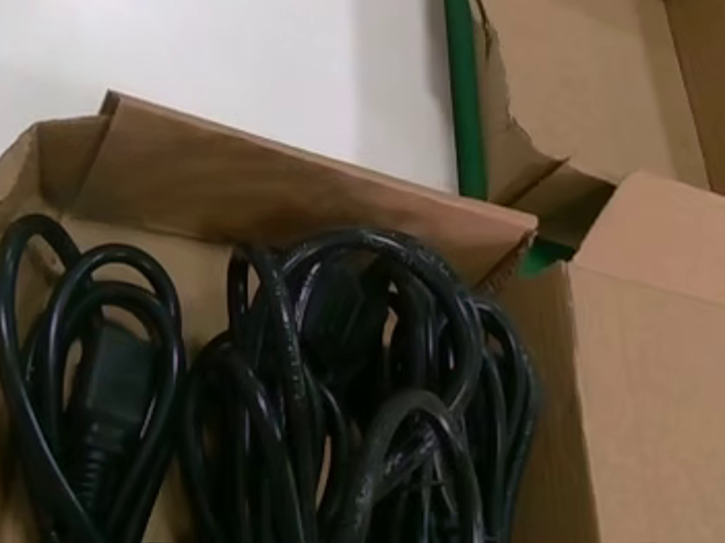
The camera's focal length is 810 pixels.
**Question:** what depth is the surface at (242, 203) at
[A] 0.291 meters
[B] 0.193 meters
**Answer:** [A] 0.291 meters

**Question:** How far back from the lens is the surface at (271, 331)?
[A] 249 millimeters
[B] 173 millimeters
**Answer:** [A] 249 millimeters

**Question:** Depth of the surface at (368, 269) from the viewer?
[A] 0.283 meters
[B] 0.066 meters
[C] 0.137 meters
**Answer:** [A] 0.283 meters

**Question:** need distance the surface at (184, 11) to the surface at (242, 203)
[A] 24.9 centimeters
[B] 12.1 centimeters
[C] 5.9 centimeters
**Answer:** [B] 12.1 centimeters

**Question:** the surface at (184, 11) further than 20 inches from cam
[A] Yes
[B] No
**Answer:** [B] No

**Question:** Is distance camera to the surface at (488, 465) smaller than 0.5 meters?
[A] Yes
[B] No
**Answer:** [A] Yes

